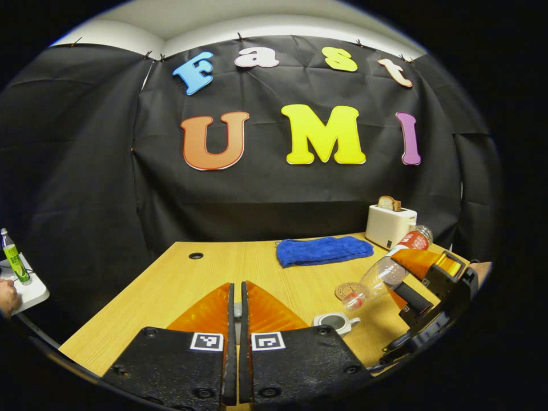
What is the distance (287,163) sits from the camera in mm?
691

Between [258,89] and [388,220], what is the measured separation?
81.5cm

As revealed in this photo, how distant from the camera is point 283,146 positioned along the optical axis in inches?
27.04

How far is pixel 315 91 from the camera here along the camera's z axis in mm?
654

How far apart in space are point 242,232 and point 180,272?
1.087 feet

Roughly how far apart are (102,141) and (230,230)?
71.2cm

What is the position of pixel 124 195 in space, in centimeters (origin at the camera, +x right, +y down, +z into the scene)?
(-62.8, -5.2, 57.2)

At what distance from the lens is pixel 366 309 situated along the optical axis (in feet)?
0.950

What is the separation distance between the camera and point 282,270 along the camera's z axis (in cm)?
48.5

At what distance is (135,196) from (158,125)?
1.301 ft

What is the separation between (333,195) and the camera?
27.62 inches

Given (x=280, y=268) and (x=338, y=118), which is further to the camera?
(x=338, y=118)

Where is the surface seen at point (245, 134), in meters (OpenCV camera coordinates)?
(-0.105, -0.332, 0.683)

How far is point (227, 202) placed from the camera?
2.231ft

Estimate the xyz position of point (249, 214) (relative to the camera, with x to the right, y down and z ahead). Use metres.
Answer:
(-0.096, 0.039, 0.696)

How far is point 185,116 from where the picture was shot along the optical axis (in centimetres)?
66.9

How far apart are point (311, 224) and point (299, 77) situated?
772mm

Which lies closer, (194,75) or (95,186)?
(95,186)

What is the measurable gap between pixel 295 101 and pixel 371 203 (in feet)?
1.939

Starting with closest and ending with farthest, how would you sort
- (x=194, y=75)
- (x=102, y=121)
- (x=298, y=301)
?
(x=298, y=301), (x=102, y=121), (x=194, y=75)

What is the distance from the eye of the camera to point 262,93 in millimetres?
667

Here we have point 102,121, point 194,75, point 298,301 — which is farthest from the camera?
point 194,75

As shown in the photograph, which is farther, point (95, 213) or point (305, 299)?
point (95, 213)
